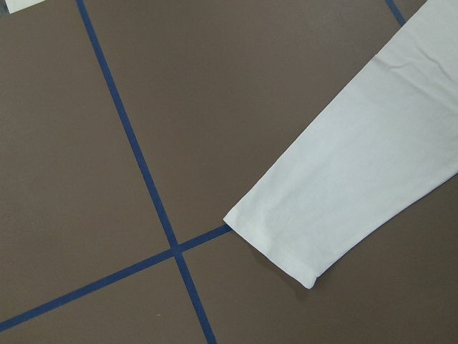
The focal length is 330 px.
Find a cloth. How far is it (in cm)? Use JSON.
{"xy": [381, 146], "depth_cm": 42.1}
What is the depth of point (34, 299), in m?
0.388
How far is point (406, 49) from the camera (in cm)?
44.8
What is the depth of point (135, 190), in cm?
41.3
